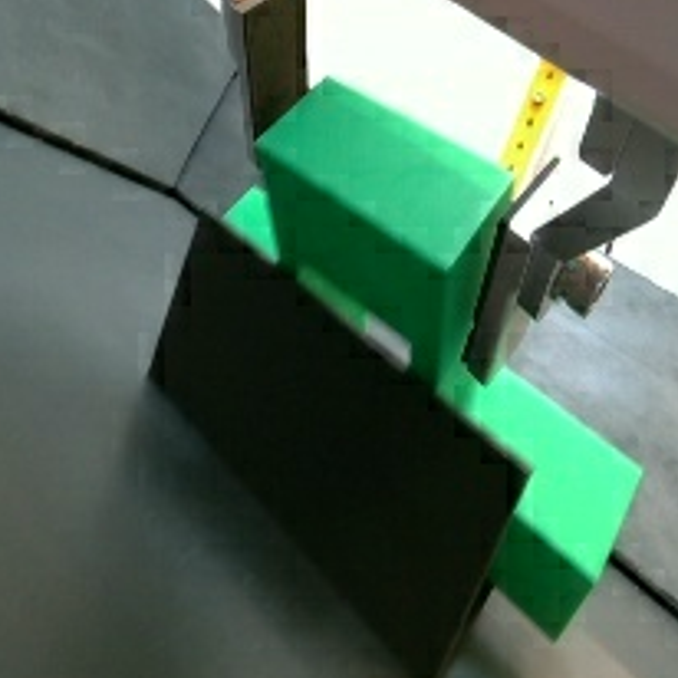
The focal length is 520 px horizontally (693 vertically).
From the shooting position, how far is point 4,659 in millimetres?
79

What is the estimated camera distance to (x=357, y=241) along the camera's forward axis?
16.2 cm

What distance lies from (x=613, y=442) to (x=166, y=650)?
335 mm

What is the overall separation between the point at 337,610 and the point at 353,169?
0.329 ft

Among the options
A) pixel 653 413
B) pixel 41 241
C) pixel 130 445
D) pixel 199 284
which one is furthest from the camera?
pixel 653 413

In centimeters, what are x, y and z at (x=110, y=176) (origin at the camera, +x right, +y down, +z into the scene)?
(-19.2, -10.3, 43.0)

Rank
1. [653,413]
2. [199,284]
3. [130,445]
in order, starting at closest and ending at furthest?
1. [130,445]
2. [199,284]
3. [653,413]

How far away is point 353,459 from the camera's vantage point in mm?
141

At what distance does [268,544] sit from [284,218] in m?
0.08

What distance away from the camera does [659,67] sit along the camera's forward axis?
72mm

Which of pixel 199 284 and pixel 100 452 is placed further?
pixel 199 284

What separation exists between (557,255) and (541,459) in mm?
47

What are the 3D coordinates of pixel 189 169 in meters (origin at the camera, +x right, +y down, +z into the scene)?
(-0.152, -0.129, 0.522)

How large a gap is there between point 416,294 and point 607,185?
55 mm

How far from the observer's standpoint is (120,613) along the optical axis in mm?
97

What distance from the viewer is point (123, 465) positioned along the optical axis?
133 millimetres

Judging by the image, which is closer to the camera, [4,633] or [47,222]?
[4,633]

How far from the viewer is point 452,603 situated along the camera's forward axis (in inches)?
4.97

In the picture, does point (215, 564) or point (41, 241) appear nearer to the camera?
point (215, 564)

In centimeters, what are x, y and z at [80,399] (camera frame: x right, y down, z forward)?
(-7.3, 1.3, 14.6)

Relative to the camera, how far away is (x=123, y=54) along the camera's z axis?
1.525 feet

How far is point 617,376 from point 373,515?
30.8 cm

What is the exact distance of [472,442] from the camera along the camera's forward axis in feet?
0.41
